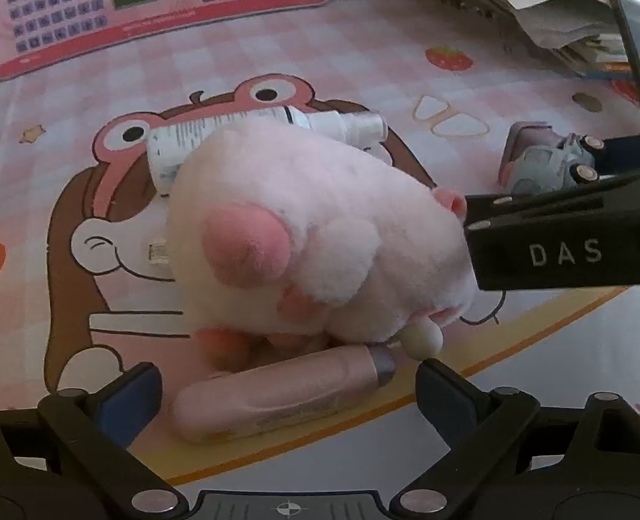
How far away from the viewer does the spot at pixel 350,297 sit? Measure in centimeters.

around 12.6 centimeters

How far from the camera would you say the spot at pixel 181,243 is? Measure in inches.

around 5.1 inches

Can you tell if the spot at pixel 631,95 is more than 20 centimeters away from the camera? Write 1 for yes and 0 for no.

1

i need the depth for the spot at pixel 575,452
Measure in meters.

around 0.068 meters

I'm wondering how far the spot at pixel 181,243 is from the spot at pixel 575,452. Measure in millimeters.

around 114 millimeters

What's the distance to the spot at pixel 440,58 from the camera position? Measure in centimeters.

around 31.2 centimeters

